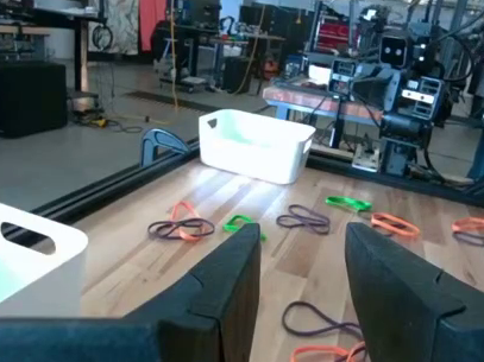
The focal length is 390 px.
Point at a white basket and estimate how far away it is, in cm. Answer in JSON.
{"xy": [255, 146], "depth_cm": 65.1}
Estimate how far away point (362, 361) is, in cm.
31.1
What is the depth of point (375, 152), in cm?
85.3
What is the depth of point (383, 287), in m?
0.079
